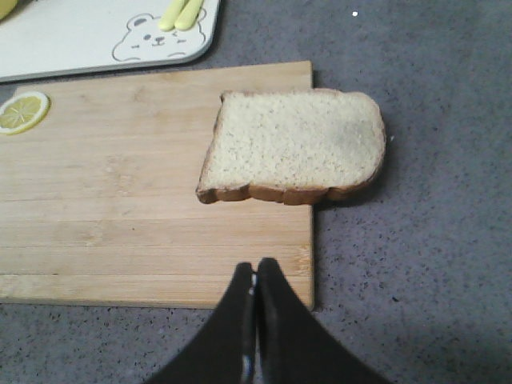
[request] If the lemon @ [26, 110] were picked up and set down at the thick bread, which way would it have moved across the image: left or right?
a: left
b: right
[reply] b
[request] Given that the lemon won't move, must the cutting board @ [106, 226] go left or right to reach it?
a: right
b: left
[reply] b
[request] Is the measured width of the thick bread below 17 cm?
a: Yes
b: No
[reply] a
